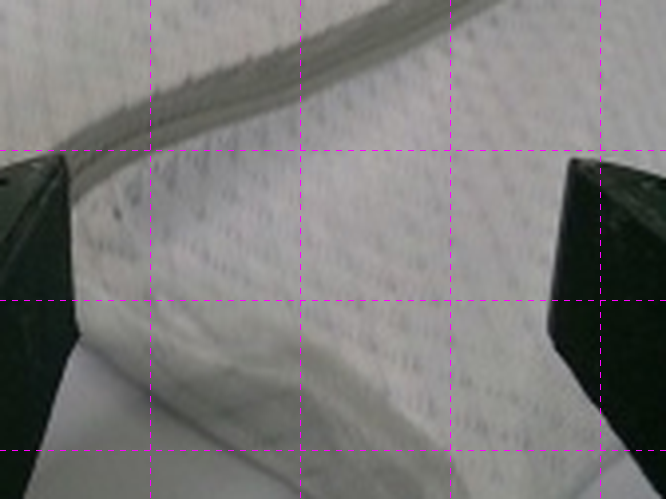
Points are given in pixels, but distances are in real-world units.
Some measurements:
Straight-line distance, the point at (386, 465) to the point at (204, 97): 7.7 cm.
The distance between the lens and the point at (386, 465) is 15.0 cm.
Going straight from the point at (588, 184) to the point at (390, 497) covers 7.2 cm.
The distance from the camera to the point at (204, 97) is 16.7 cm.
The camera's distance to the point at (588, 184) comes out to 10.1 cm.
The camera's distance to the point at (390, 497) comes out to 15.0 cm.
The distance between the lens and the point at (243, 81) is 17.1 cm.
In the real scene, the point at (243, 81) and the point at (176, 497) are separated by 8.1 cm, point to point.
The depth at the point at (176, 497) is 14.3 cm.
